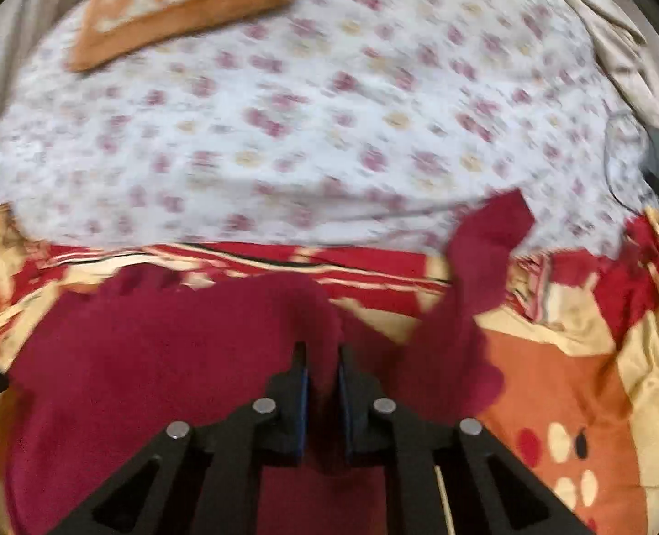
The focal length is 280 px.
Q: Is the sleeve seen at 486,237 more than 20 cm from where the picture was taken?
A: yes
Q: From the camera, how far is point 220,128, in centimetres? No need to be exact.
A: ~29 cm
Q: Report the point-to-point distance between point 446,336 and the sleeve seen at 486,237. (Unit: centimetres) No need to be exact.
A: ~19 cm
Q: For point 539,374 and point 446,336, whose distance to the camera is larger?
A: point 539,374
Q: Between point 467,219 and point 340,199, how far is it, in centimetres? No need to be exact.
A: ~15 cm
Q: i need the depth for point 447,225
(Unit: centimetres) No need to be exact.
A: ~30 cm
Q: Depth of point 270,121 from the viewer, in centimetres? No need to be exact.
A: ~29 cm
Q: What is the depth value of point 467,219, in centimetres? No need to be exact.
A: ~29 cm
